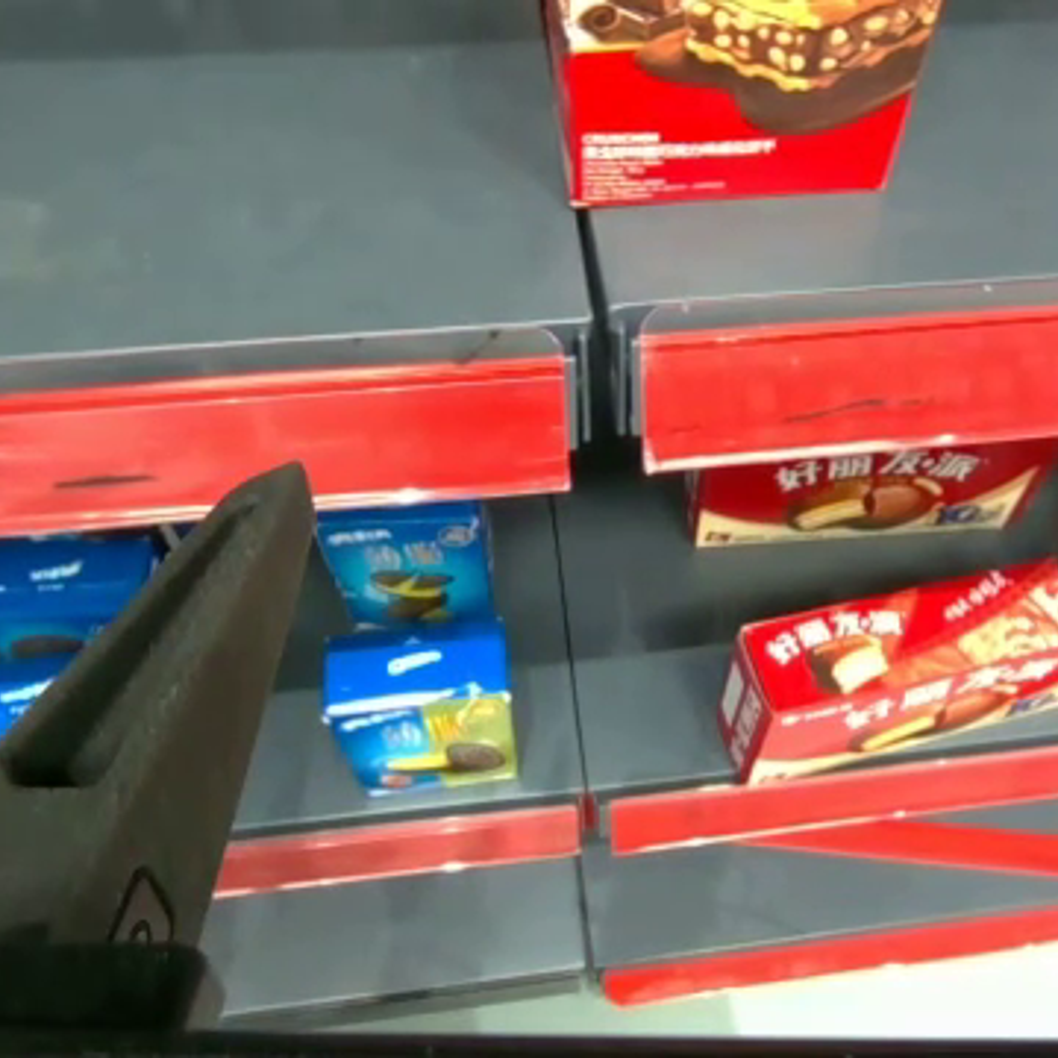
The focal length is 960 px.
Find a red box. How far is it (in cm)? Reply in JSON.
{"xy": [730, 98], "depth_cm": 26.5}
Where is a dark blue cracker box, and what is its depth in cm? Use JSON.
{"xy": [418, 692], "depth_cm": 53.0}
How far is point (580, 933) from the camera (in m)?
0.976
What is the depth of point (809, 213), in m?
0.291
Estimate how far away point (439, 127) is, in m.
0.312
